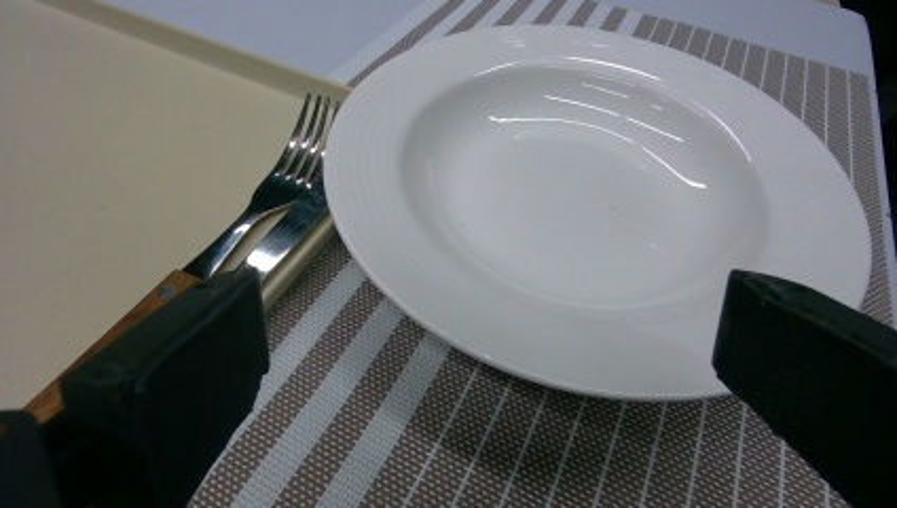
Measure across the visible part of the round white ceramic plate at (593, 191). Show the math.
True size ≈ 19.8 cm
Edges: (330, 137), (863, 289)
Size in pixels = √((863 - 330)² + (289 - 137)²) = 554 px
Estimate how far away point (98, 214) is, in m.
0.202
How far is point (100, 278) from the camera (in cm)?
18.2
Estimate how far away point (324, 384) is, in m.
0.160
